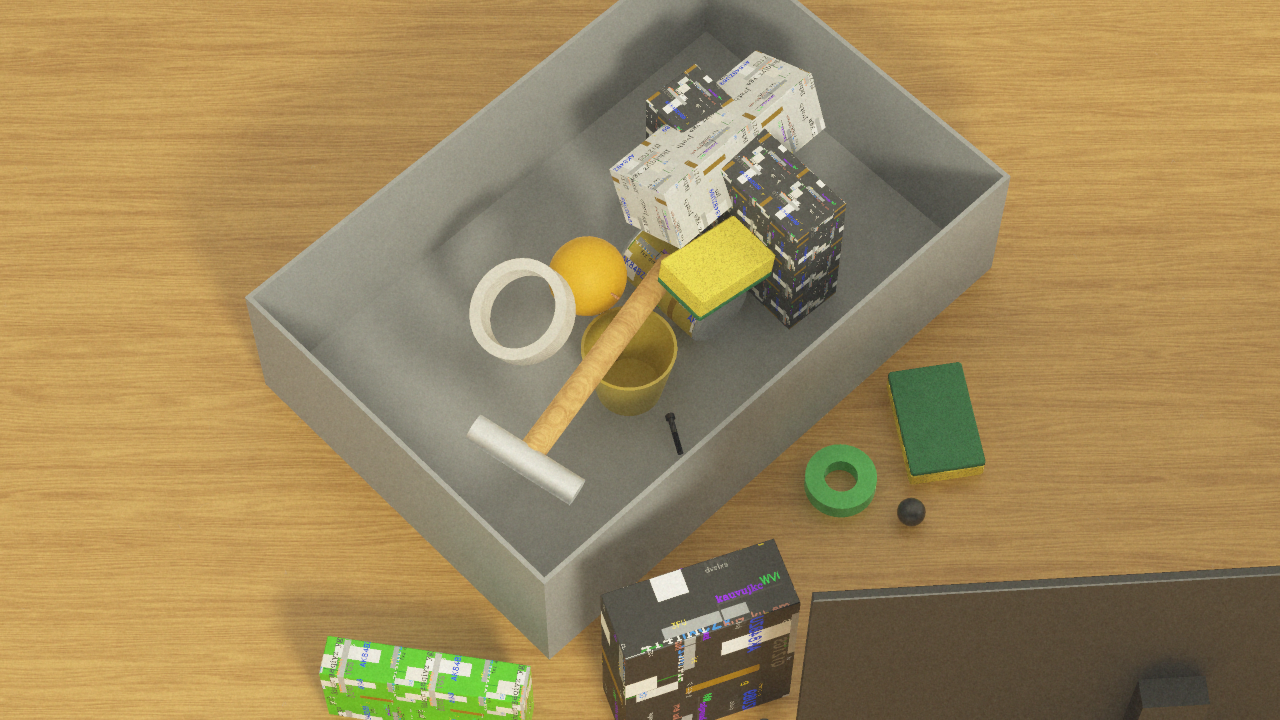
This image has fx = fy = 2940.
From this vantage point, how far off is the hammer located at (568, 400)? Say it as you would aloud.
nine feet

What depth would a depth sensor at the camera report for the sponge located at (716, 268)? Say it as you would aloud.
nine feet

Kindly provide the distance between the sponge located at (716, 268) and point (572, 137). Say it as you would aloud.
one foot

What is the distance between the camera and the bolt located at (674, 432)? Say it as you would aloud.
nine feet

What distance separates point (450, 522) from the camera? Say it as you would aloud.
nine feet

In this picture, how far from the camera is point (1073, 562)? Say it as you would aloud.
nine feet

